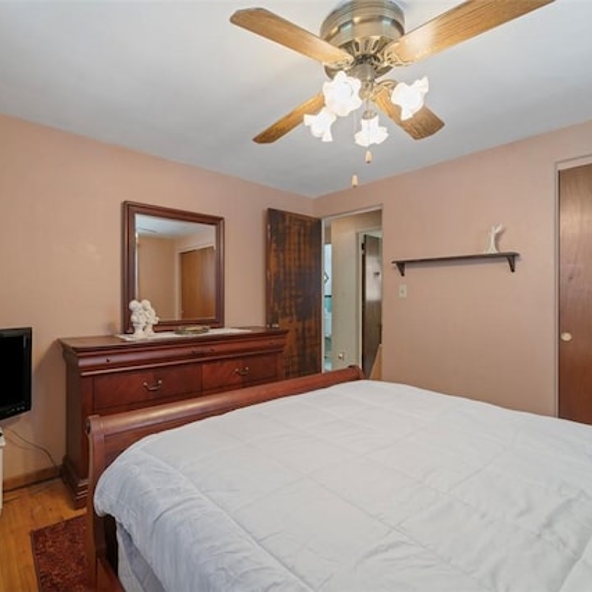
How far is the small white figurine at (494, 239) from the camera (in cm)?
261.5
